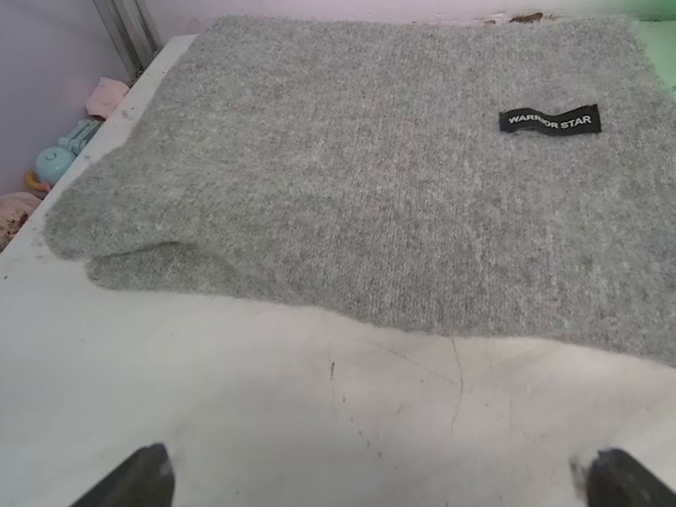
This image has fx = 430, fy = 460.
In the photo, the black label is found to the right of the gripper.
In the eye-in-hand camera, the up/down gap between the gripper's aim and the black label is 3.4 centimetres up.
